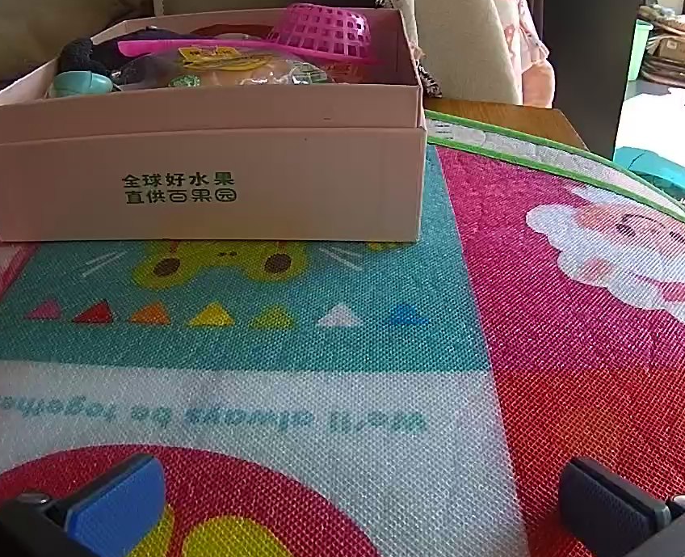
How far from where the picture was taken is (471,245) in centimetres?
25.1

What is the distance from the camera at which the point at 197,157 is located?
0.232 m

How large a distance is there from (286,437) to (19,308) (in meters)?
0.131

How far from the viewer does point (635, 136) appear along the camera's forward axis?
196.4cm

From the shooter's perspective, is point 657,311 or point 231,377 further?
point 657,311

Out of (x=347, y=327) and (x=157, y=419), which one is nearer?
(x=157, y=419)

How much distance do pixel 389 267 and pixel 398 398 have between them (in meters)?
0.072

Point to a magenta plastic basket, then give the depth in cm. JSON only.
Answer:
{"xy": [328, 34], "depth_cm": 32.3}

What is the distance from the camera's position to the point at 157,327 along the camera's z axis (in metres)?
0.207

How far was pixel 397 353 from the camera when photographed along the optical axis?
7.65 inches

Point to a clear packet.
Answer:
(231, 70)

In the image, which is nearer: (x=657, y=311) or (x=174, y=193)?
(x=657, y=311)

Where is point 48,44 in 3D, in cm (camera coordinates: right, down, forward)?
(-34.5, -28.0, 61.1)

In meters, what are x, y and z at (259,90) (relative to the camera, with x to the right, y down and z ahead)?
(-0.031, -0.071, 0.218)

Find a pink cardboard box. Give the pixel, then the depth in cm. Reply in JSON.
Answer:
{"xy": [207, 179], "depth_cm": 23.8}

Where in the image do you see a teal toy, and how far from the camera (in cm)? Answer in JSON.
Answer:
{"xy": [79, 82], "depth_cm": 25.1}

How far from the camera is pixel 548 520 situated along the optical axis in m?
0.139

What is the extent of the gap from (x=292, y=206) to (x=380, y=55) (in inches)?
5.50

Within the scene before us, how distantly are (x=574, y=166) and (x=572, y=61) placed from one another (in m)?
0.713

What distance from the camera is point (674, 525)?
0.073 m

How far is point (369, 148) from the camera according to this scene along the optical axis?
22.8cm
